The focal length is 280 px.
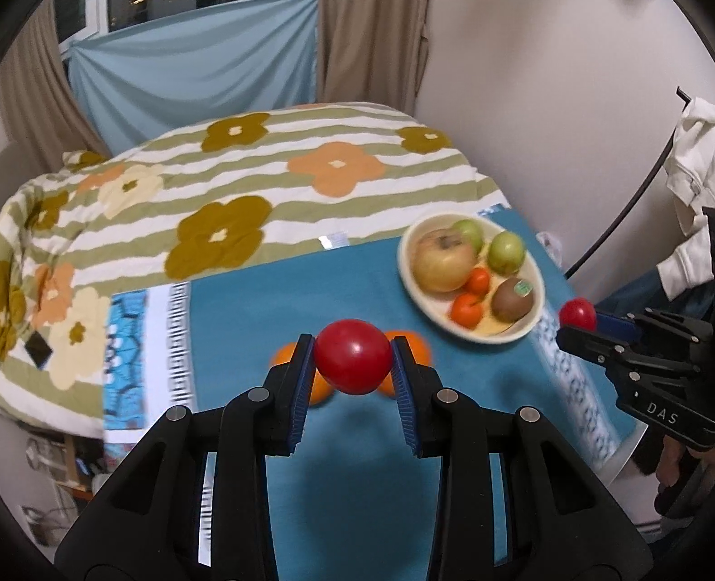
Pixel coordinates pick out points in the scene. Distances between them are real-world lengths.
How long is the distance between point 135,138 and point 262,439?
1660 mm

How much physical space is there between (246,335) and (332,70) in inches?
52.14

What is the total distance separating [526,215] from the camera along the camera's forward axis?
89.1 centimetres

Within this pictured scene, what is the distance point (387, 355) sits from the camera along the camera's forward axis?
110mm

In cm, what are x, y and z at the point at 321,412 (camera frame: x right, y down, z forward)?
(-3.3, 11.6, 24.5)

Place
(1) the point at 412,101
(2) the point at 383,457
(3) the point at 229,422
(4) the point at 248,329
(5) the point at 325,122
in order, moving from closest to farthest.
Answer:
1. (3) the point at 229,422
2. (2) the point at 383,457
3. (4) the point at 248,329
4. (5) the point at 325,122
5. (1) the point at 412,101

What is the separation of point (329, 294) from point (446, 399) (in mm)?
252

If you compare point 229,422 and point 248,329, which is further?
point 248,329

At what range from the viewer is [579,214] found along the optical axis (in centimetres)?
66.8

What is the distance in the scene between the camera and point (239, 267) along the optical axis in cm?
53.9

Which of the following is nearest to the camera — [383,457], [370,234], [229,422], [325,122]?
[229,422]

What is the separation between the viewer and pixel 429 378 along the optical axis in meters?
0.091

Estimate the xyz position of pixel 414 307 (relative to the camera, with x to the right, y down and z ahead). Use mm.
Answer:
(66, 20, 319)

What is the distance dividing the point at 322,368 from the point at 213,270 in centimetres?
52.3

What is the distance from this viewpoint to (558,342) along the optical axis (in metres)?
0.147

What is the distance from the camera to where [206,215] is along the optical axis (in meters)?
0.626

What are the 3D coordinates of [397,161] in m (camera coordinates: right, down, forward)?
(0.130, -0.415, 0.826)

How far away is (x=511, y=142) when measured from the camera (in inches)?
32.55

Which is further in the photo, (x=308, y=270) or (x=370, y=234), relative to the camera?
(x=370, y=234)

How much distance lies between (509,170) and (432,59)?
69.4 cm

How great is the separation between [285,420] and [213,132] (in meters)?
1.141

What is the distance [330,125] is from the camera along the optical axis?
908 mm

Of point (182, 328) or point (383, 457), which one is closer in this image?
point (383, 457)
